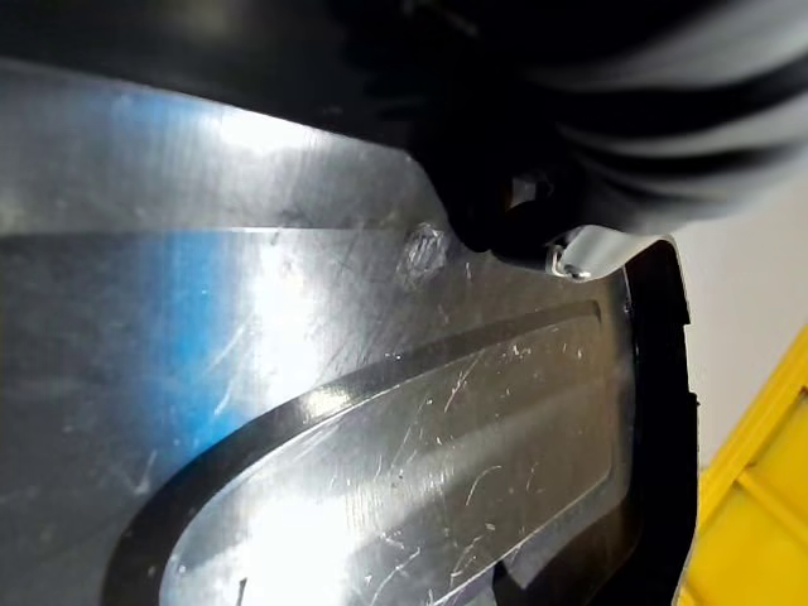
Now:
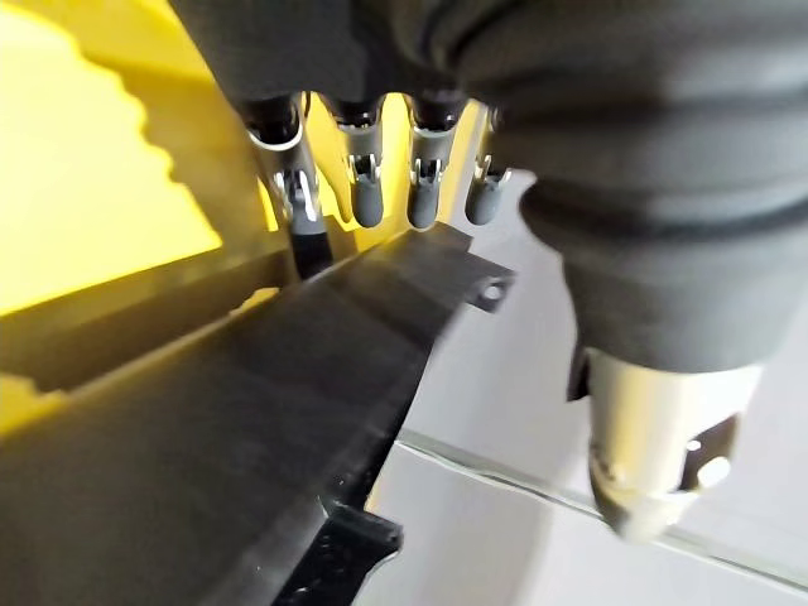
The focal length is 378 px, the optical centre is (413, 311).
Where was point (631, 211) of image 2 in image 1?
on the gripper
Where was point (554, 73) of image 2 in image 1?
on the gripper
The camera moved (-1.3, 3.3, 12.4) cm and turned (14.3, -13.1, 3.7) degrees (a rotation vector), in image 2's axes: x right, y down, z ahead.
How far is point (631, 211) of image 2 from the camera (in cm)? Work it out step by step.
In image 1: it moves with the camera, so can't triangulate
Depth by eye: about 5.1 cm
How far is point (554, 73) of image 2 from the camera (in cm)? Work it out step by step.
In image 1: it moves with the camera, so can't triangulate
Depth by eye: about 4.5 cm
